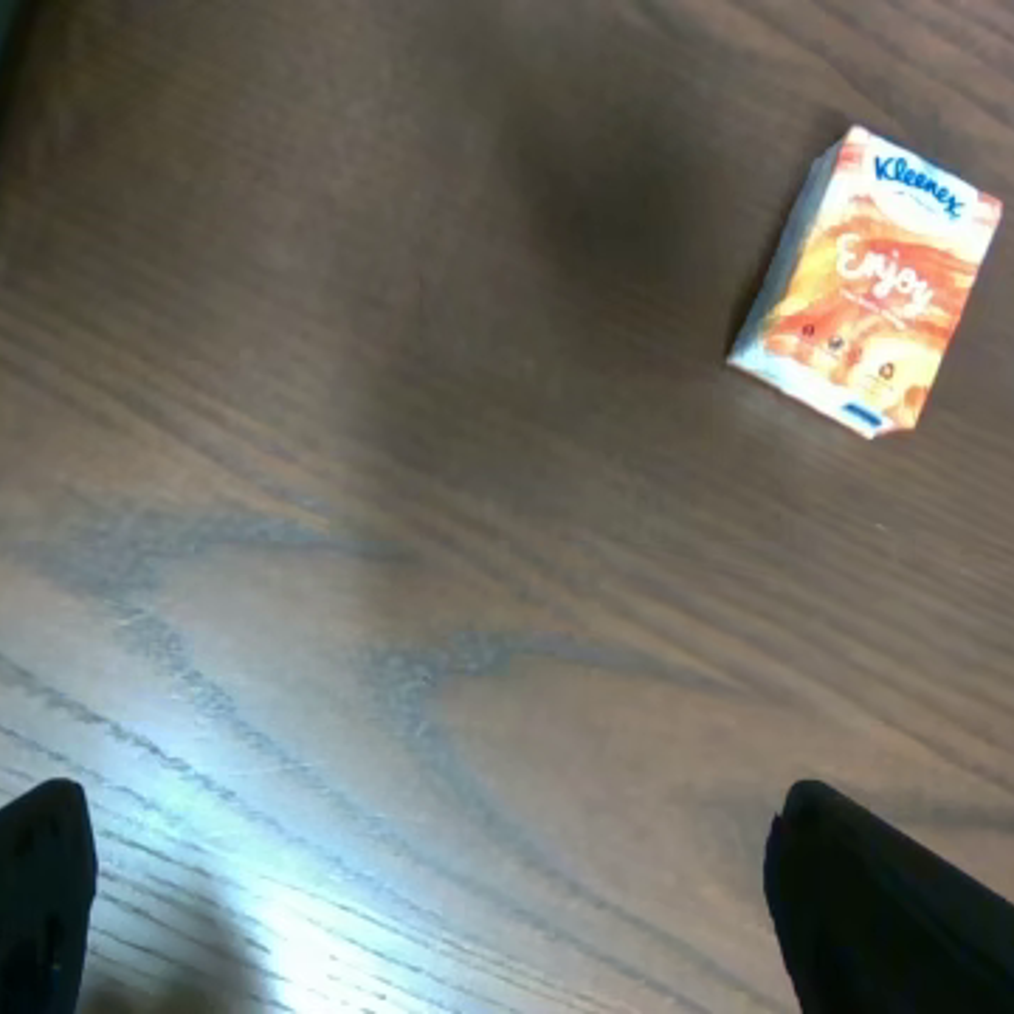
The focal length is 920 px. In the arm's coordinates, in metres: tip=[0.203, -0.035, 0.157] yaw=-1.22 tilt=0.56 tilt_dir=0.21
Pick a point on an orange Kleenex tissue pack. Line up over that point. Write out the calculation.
Orange Kleenex tissue pack: pixel (854, 319)
Going straight down, the gripper lands at: (368, 680)
Offset right in the image ~ 0.130 m
Offset up in the image ~ 0.102 m
Image right, in the arm's axes = (cos(yaw), sin(yaw)) = (cos(-1.22), sin(-1.22)) = (0.344, -0.939)
Image up, in the arm's axes = (-sin(yaw), cos(yaw)) = (0.939, 0.344)
Move = offset right * image right + offset up * image up = 0.130 * (0.344, -0.939) + 0.102 * (0.939, 0.344) = (0.140, -0.087) m
Target = tip + move = (0.203, -0.035) + (0.140, -0.087) = (0.343, -0.122) m
Distance to move = sqrt(0.140**2 + (-0.087)**2) = 0.165 m
Lined up to begin with (within 0.02 m)? 0.165 >= 0.02, so no
